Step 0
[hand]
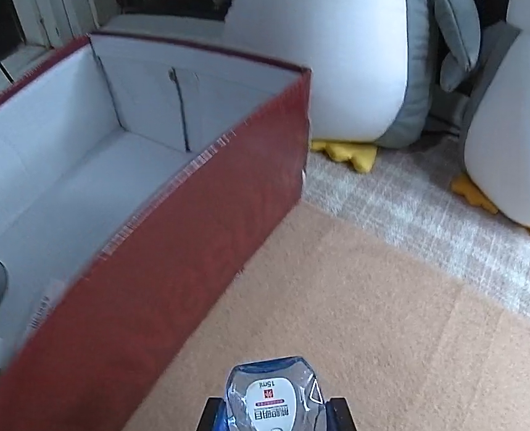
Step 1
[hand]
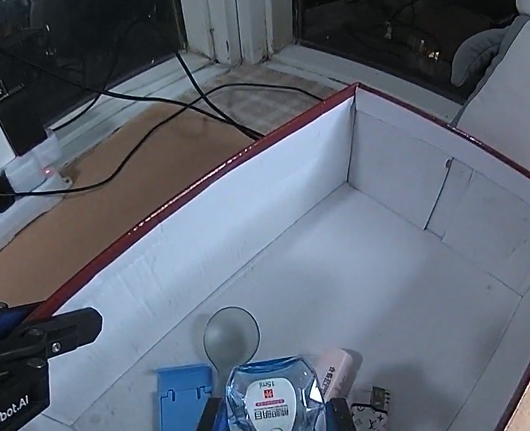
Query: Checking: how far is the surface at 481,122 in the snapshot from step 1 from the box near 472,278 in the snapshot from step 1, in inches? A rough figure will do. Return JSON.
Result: {"value_in": 5}
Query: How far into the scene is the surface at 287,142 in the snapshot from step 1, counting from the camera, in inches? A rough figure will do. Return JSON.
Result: {"value_in": 10}
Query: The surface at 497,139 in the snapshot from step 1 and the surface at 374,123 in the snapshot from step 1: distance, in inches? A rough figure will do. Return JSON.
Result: {"value_in": 4}
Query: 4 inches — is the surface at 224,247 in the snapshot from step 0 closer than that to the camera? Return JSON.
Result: {"value": false}
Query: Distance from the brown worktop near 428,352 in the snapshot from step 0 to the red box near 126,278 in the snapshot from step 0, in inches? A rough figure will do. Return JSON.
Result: {"value_in": 7}
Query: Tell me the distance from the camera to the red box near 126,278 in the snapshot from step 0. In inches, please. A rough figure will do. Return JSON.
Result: {"value_in": 5}
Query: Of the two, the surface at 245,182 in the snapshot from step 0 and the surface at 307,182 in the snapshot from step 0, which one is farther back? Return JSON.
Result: {"value": "surface at 307,182 in the snapshot from step 0"}
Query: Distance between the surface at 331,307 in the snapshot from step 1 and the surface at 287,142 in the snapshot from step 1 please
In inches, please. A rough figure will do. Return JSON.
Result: {"value_in": 5}
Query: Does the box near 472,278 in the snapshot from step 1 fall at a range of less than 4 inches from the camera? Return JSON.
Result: {"value": false}
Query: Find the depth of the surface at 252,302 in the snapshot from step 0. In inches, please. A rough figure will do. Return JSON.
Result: {"value_in": 9}
